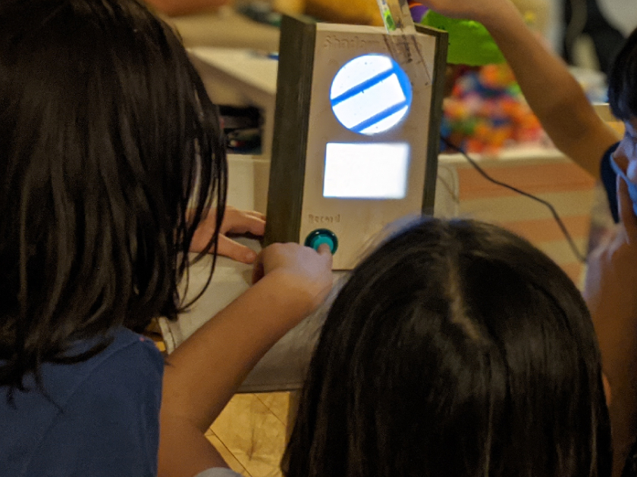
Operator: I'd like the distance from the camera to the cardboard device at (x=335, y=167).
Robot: approximately 152cm
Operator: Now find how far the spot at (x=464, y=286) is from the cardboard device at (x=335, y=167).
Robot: approximately 36cm
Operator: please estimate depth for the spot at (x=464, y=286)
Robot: approximately 120cm
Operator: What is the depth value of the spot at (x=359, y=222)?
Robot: approximately 154cm
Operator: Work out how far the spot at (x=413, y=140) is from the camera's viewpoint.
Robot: approximately 153cm
